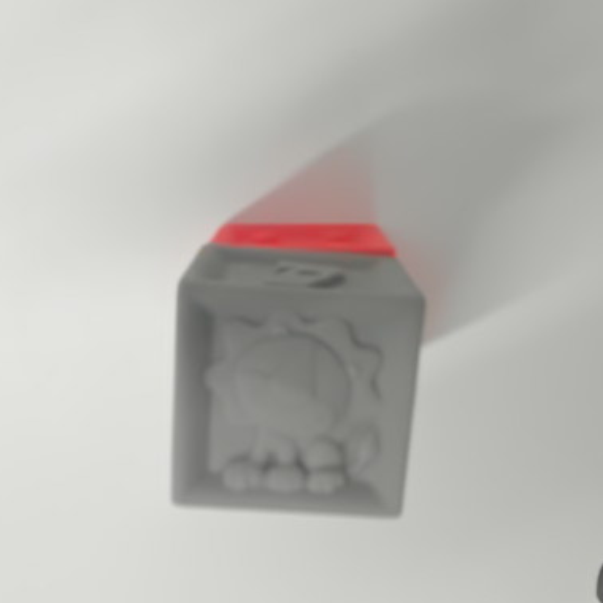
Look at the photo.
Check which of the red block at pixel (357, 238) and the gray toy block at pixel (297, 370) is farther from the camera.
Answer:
the red block
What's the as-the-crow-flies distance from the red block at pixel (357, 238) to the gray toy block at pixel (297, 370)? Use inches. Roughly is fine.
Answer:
~4 in
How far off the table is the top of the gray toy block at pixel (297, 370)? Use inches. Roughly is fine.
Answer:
~4 in
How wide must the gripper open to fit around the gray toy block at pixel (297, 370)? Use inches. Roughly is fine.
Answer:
~2 in
